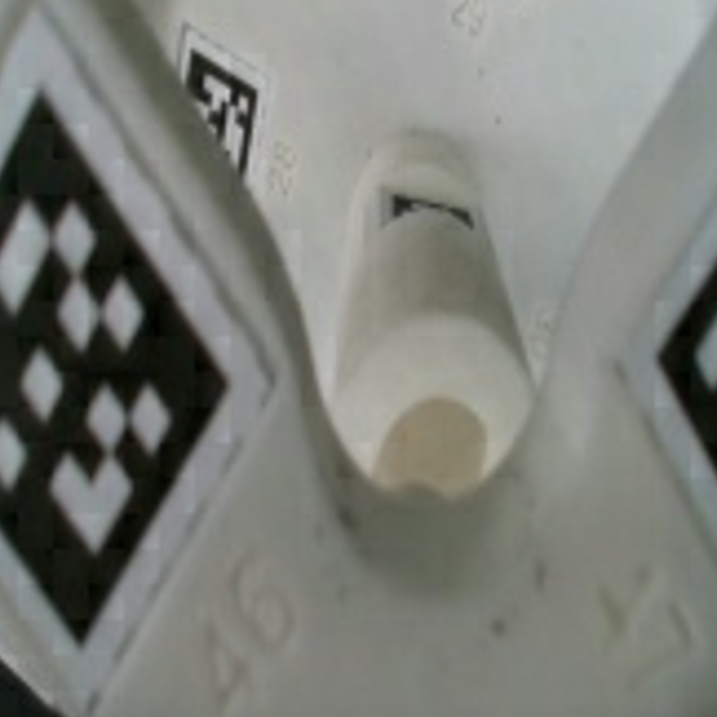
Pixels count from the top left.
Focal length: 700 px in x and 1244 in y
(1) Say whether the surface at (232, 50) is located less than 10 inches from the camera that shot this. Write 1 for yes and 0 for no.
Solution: 1
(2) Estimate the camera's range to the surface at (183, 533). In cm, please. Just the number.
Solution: 6.3
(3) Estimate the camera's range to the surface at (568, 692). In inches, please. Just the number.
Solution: 2.6
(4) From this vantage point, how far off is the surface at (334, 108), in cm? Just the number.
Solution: 20.6
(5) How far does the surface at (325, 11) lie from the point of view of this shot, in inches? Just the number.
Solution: 7.9
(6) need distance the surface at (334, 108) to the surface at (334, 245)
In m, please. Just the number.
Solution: 0.023
